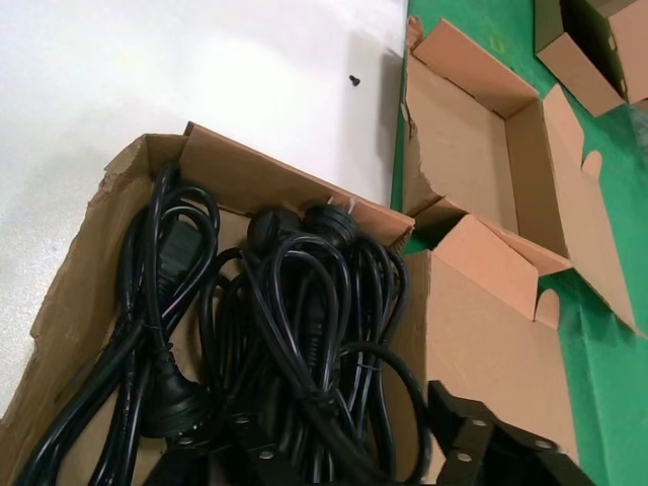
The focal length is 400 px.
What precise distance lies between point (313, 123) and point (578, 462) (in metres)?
0.407

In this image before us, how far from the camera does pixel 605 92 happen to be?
69.7cm

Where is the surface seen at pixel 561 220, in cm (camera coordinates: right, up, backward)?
(25.5, 2.7, -42.7)

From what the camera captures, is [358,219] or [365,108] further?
[365,108]

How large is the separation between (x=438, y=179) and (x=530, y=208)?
130mm

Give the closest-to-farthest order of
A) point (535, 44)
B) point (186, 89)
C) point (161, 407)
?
point (161, 407), point (186, 89), point (535, 44)

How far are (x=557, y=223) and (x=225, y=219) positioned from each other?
356mm

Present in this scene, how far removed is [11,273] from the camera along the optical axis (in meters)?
0.207

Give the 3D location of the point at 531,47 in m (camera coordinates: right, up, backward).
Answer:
(0.362, 0.350, -0.693)

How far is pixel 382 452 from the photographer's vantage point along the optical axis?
0.240 meters

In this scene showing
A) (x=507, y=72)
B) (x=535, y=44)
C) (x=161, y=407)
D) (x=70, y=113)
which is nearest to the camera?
(x=161, y=407)

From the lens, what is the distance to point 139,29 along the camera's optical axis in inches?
12.04

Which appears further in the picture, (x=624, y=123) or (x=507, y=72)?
(x=624, y=123)

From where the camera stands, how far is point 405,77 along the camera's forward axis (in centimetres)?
40.4

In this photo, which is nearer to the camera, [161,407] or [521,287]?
[161,407]

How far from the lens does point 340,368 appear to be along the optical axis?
0.243 metres

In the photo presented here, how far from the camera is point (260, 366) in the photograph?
219 millimetres

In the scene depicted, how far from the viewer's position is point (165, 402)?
0.194m

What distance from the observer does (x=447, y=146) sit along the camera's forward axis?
44.9 centimetres

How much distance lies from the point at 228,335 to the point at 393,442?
0.399 feet

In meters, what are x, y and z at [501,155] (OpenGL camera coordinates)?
(0.225, 0.116, -0.506)

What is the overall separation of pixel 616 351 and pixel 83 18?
634 millimetres

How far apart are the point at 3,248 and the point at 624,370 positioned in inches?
23.93
